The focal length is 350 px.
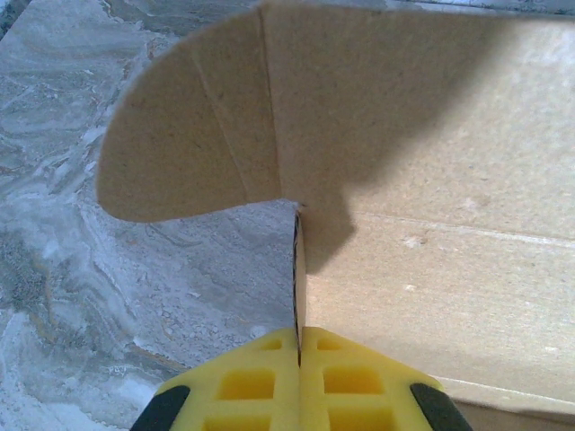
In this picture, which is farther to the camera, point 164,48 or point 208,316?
point 164,48

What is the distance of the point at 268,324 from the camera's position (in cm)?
23.6

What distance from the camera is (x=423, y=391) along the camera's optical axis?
0.06 metres

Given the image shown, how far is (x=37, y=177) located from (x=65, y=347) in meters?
0.15

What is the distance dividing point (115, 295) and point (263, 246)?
0.11m

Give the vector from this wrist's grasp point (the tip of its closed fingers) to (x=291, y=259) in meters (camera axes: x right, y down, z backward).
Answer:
(-0.002, -0.004, -0.160)

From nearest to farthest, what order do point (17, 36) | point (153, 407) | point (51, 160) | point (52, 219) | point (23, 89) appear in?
1. point (153, 407)
2. point (52, 219)
3. point (51, 160)
4. point (23, 89)
5. point (17, 36)

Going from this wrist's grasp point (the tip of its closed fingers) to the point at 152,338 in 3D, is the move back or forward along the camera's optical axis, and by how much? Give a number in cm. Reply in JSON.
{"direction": "forward", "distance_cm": 14.6}

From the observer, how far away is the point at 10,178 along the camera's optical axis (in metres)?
0.30

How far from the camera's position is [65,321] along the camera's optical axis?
248 millimetres

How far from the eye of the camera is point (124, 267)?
26.1cm

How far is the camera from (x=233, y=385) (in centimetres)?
7.1

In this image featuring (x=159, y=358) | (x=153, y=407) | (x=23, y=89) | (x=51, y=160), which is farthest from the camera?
(x=23, y=89)

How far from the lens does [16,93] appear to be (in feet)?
1.12

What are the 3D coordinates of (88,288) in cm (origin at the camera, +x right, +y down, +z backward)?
(-14.9, 5.3, -25.6)

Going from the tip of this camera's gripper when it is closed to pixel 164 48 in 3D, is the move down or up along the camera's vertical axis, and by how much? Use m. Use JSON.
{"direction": "up", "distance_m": 0.202}

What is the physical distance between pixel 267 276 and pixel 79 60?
11.84 inches

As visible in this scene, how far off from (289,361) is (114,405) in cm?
21.1

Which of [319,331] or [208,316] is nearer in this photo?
[319,331]

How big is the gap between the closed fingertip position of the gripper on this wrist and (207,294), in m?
0.17

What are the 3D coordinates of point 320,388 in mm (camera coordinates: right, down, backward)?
(5, 31, -63)

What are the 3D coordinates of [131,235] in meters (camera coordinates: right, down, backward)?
(-0.123, 0.015, -0.271)

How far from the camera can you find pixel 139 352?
23.5 cm

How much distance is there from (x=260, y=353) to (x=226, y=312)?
17.4 centimetres

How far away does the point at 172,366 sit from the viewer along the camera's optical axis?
9.05 inches

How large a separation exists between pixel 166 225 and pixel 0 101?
23.2 cm

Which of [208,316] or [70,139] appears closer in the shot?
[208,316]
